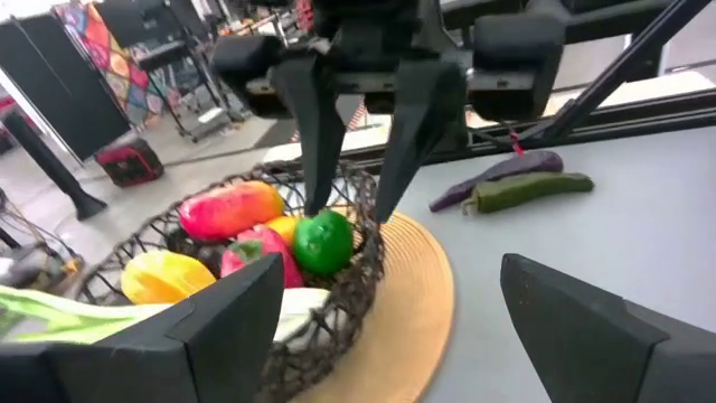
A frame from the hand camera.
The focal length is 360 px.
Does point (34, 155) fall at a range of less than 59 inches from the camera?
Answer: No
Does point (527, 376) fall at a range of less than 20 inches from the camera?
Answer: Yes
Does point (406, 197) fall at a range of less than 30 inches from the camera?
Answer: Yes
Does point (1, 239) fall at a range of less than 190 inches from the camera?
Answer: Yes
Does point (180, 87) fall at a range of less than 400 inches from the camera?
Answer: Yes
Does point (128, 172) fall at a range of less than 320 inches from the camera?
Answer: Yes
